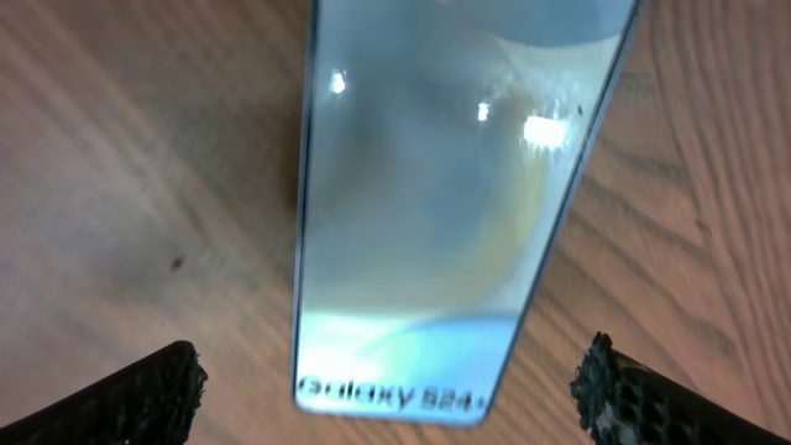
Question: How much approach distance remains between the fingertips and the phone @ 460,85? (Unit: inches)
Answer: 1.4 inches

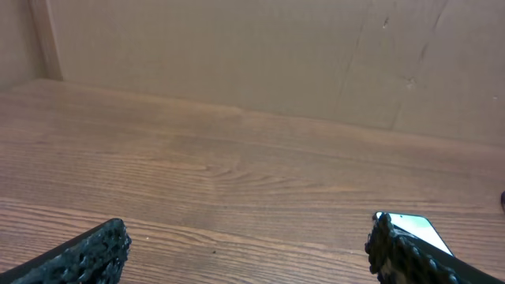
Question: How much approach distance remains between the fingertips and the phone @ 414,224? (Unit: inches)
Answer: 7.3 inches

